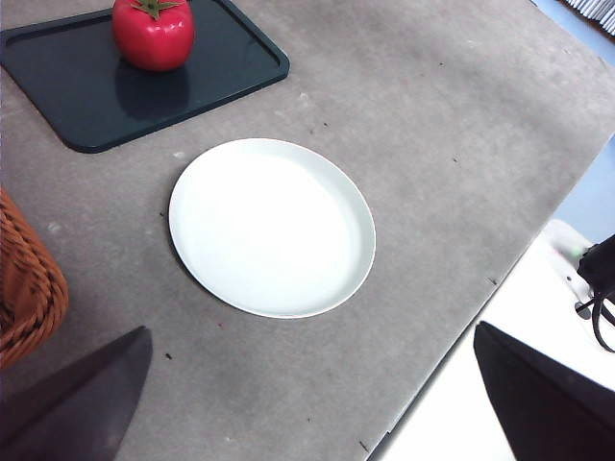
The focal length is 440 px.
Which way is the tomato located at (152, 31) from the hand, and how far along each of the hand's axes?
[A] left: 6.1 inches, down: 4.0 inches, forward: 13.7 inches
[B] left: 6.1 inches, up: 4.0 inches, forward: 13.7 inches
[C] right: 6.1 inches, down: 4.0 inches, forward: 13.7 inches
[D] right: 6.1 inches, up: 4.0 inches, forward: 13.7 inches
B
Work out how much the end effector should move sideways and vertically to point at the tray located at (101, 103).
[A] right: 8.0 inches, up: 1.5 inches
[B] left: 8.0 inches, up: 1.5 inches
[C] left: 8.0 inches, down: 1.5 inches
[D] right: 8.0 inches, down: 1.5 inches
B
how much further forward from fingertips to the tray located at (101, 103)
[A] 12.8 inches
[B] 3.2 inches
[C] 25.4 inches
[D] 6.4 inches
A
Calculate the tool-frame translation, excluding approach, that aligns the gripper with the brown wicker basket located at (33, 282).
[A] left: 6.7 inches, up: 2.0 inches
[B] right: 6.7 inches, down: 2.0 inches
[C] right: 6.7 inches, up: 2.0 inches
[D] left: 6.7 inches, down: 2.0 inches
D
